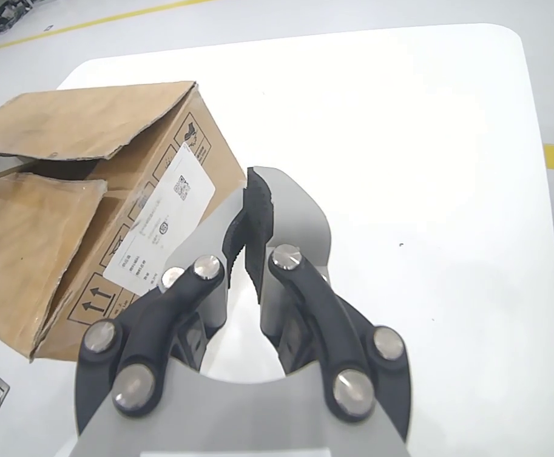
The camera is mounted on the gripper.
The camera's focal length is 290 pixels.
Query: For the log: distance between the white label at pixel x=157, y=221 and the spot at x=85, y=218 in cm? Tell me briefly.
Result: Around 6 centimetres.
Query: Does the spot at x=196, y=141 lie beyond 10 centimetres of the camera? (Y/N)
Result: Y
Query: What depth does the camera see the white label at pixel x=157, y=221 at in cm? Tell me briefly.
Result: Looks like 24 centimetres.
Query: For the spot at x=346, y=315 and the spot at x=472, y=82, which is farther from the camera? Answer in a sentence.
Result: That's the spot at x=472, y=82.
